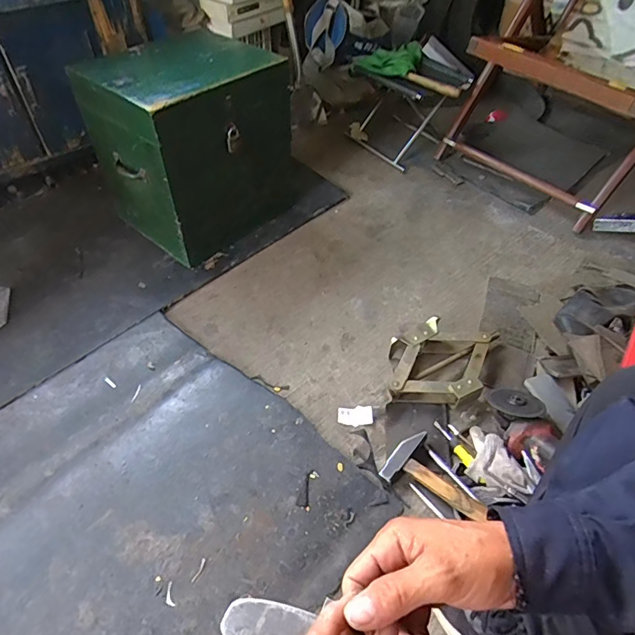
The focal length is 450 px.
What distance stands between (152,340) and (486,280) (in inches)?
29.37

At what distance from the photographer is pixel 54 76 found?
3.284ft

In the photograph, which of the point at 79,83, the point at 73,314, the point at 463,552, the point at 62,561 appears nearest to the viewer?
the point at 463,552

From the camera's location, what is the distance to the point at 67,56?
3.249 ft

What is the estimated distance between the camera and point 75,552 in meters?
0.653

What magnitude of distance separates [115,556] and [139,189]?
26.40 inches

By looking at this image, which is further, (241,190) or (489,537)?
(241,190)

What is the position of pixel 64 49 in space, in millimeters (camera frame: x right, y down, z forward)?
(-544, -578, 978)

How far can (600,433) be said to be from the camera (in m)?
0.332

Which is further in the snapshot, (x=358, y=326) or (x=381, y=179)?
(x=381, y=179)

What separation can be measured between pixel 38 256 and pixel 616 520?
3.707ft

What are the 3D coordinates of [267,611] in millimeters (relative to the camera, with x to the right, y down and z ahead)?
(-37, 220, 341)

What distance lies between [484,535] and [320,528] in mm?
456

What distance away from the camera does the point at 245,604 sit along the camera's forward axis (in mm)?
346

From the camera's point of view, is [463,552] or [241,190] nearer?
[463,552]

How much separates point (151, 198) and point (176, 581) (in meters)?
0.689

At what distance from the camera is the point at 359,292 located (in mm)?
1040

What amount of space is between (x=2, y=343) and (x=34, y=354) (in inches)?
2.88

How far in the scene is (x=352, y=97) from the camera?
135.8 cm

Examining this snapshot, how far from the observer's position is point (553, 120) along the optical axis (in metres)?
1.162

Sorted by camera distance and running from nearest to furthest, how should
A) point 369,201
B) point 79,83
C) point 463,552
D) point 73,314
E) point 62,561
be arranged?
point 463,552 → point 62,561 → point 79,83 → point 73,314 → point 369,201

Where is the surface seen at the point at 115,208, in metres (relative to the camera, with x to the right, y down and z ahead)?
(-0.496, -0.267, 1.113)

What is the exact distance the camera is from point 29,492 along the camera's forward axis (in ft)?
2.325
